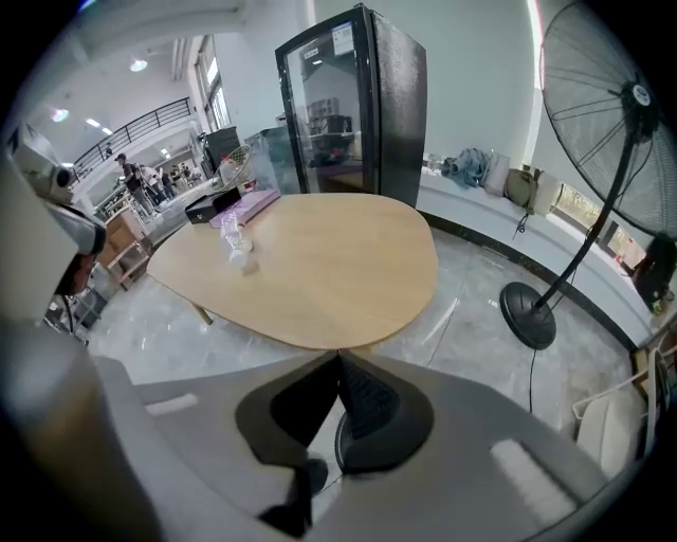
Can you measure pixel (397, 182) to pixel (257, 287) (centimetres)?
Approx. 62.2 centimeters

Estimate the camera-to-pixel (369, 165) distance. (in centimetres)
Approx. 45.4 centimeters

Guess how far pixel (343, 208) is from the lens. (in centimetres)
Approx. 43.9 centimeters

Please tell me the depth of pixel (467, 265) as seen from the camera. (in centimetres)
Approx. 83.0 centimeters

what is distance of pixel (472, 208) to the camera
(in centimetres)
Approx. 83.0 centimeters

